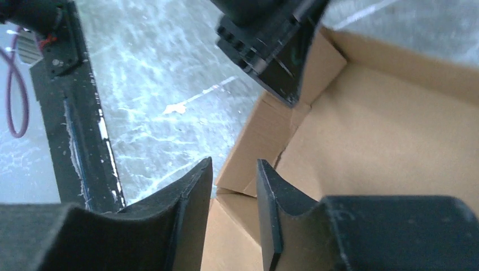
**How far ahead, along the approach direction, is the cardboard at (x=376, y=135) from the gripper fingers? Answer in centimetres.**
7.5

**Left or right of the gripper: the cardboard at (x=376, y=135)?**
right

